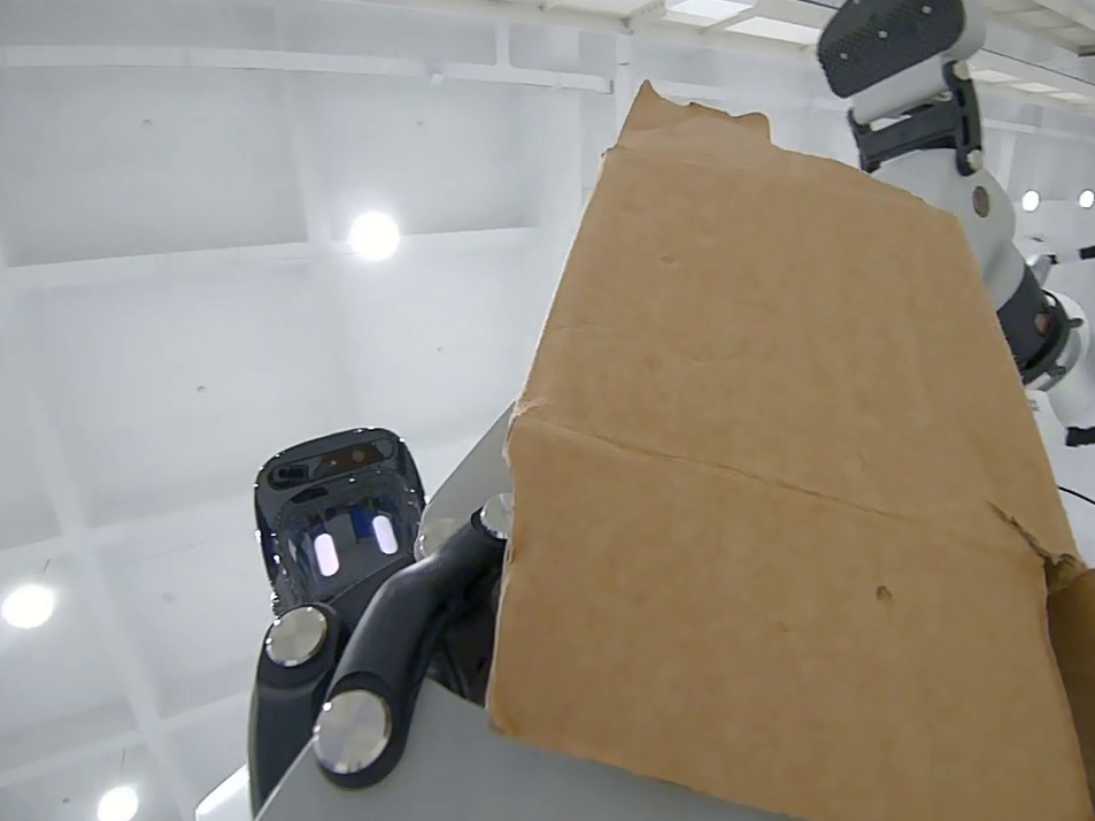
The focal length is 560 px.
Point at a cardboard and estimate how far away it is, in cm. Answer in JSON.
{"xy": [775, 581], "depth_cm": 6.8}
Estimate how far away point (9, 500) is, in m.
3.193
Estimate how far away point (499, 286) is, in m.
4.002
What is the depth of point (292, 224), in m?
3.401
